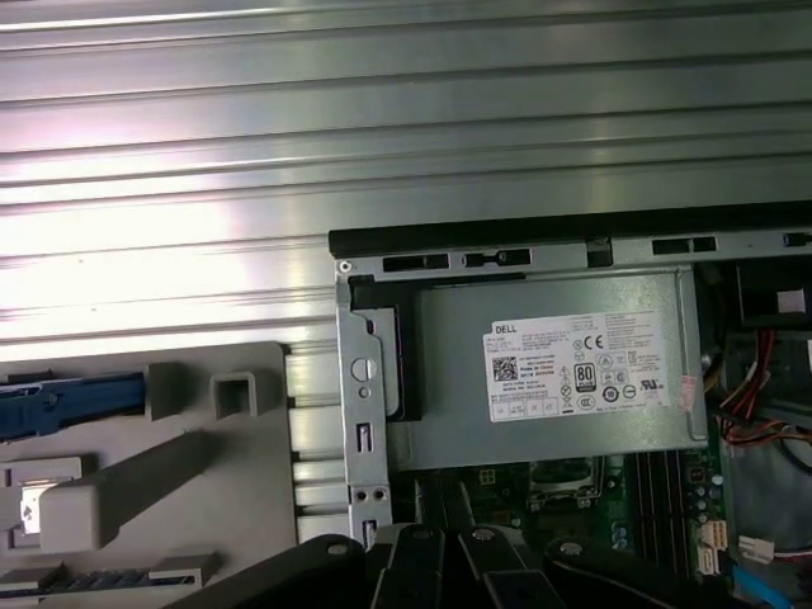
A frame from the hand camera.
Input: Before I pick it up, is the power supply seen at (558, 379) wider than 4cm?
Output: yes
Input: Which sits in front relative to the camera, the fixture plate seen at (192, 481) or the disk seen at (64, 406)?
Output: the disk
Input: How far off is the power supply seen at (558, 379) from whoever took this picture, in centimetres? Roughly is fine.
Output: Close to 21cm.
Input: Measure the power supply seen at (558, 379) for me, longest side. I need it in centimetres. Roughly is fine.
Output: Approximately 12cm.
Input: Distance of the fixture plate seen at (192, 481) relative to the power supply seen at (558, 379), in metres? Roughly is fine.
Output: Roughly 0.28m in a straight line.
